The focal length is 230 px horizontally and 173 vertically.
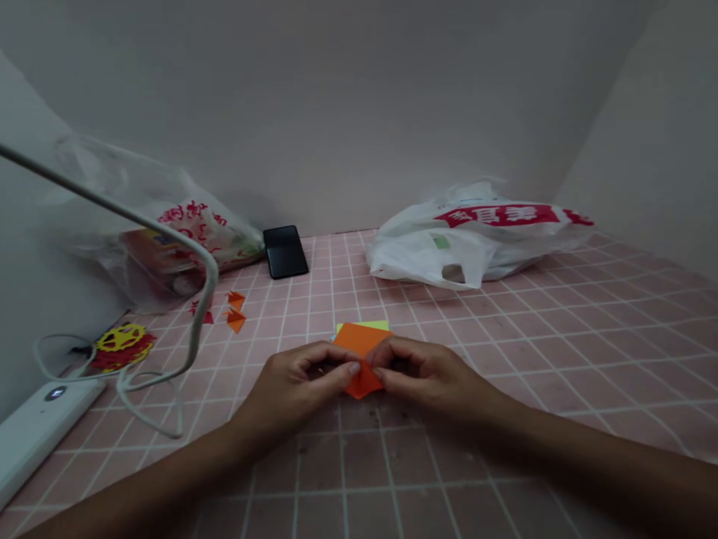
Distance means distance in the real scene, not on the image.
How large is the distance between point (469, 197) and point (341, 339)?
1.539ft

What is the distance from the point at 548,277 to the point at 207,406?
1.750ft

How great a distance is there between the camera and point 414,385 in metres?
0.190

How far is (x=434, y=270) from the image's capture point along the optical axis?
318 millimetres

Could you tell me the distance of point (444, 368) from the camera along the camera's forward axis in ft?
0.633

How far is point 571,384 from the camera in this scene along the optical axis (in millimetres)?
254

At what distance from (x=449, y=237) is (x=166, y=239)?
0.453 meters

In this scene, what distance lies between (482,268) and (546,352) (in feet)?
0.478

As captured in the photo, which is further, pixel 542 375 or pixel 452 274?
pixel 452 274

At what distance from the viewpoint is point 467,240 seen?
1.114 ft

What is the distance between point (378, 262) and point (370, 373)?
0.179 metres

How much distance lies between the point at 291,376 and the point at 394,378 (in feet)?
0.286

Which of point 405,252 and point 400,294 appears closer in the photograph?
point 405,252

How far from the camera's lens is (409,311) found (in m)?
0.356

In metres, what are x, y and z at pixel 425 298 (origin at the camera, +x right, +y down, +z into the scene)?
(0.104, 0.060, 0.377)

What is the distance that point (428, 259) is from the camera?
327 millimetres

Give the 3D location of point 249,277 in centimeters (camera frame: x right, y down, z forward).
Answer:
(-23.7, 2.3, 48.3)

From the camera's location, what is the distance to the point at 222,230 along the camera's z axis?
0.406 metres

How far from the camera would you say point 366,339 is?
0.303 metres

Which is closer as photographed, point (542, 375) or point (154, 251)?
point (542, 375)

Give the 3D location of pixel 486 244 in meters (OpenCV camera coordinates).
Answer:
(0.197, -0.051, 0.382)
